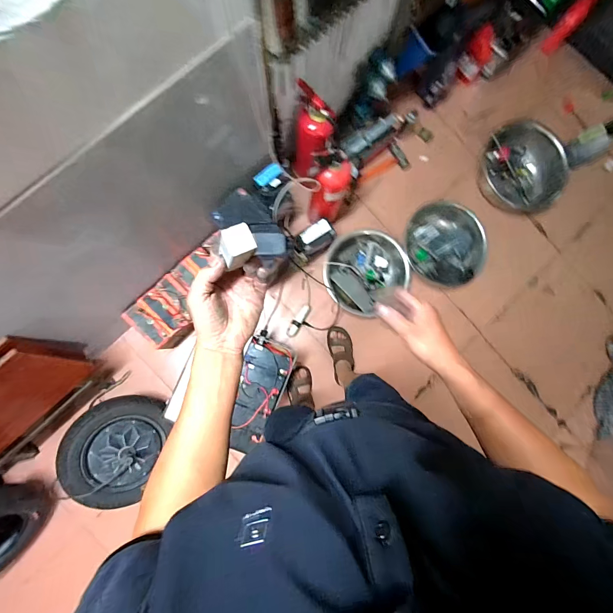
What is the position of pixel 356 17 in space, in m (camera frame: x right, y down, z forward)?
(0.136, -0.767, 0.883)

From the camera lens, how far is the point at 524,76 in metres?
1.56

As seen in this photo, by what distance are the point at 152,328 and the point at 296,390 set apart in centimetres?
60.9

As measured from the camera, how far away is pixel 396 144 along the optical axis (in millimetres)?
1478

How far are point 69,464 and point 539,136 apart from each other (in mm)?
2250

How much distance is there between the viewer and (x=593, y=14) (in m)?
1.42

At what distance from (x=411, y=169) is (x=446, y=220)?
30.7cm

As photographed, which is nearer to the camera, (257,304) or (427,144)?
(257,304)

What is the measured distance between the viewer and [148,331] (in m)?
1.23

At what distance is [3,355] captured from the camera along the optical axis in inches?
34.34

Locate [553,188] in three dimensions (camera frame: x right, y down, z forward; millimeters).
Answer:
(1142, -541, 1446)

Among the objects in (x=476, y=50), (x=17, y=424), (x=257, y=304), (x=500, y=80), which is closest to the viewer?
(x=257, y=304)

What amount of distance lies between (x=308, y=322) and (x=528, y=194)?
3.841 feet

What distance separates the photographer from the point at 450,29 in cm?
117.6

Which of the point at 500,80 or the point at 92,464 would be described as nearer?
the point at 92,464

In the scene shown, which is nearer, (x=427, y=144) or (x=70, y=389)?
(x=70, y=389)

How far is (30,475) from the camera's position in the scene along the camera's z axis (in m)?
1.20

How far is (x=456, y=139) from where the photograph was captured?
4.933 feet

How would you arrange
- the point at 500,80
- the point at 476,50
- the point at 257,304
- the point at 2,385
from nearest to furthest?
1. the point at 257,304
2. the point at 2,385
3. the point at 476,50
4. the point at 500,80

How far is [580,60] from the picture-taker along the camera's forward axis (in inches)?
60.91

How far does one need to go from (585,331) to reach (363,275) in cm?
111.1

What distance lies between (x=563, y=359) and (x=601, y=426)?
33.6 cm

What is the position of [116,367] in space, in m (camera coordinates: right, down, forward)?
(-0.757, 0.250, 1.290)
